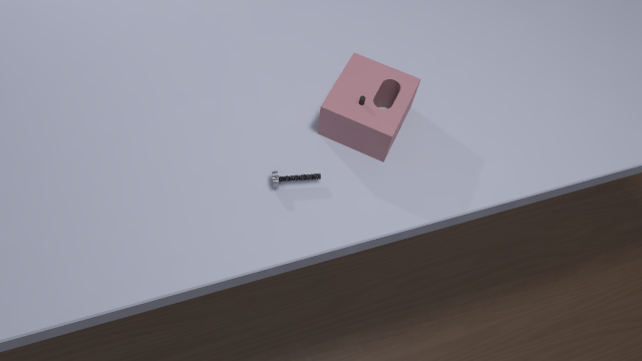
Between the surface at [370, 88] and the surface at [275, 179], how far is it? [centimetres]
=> 16
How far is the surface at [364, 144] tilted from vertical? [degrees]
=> 0
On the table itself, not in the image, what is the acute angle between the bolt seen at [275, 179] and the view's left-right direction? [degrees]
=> 7
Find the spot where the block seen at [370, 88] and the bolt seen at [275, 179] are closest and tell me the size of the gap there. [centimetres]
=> 6
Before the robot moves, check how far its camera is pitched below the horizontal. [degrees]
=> 59
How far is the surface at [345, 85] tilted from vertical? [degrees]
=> 90
